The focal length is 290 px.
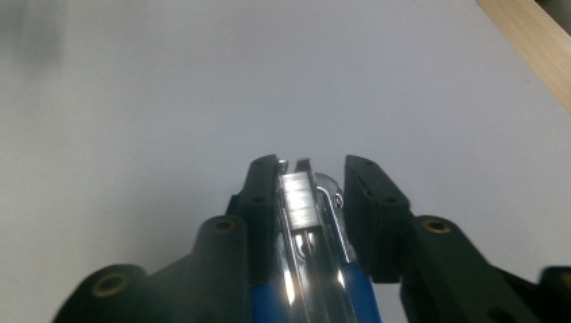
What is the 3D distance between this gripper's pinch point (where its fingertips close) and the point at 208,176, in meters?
0.070

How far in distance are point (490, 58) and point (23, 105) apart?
321mm

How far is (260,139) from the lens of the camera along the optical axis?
0.571 feet

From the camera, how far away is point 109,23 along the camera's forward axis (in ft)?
0.705

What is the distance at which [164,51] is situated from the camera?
20.4 centimetres

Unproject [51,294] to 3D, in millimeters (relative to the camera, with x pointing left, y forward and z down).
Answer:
(103, 128, 59)

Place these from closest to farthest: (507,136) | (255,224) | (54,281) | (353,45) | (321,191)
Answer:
(255,224) < (321,191) < (54,281) < (507,136) < (353,45)

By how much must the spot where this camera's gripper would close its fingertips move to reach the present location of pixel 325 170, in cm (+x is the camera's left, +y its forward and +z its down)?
(-1.4, 5.4, -0.1)

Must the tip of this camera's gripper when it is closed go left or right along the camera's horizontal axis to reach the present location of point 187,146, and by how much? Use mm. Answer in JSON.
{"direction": "left", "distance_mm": 65}

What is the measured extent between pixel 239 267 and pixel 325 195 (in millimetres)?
58

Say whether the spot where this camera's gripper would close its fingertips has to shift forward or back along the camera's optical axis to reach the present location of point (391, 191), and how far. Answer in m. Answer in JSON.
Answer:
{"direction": "back", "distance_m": 0.037}

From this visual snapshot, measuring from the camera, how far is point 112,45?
0.205m

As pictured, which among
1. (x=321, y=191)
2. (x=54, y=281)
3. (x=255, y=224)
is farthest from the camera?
(x=54, y=281)

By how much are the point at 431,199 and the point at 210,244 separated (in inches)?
5.49

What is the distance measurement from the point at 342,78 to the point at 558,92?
0.186 metres

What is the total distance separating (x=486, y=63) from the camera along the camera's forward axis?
0.218 metres

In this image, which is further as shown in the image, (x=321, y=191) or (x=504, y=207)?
(x=504, y=207)

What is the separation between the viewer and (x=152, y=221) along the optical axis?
14.6 cm

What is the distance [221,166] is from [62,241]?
83mm

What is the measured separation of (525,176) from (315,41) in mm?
163

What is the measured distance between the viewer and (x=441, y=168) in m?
0.172

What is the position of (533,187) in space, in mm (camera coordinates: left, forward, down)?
(-145, 170, 16)

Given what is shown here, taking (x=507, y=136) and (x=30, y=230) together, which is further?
(x=507, y=136)

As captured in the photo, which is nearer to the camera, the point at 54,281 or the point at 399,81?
the point at 54,281

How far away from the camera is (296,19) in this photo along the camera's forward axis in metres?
0.230

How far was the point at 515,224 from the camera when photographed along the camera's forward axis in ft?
0.518

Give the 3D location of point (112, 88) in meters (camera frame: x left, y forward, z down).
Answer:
(0.110, 0.186, -0.047)
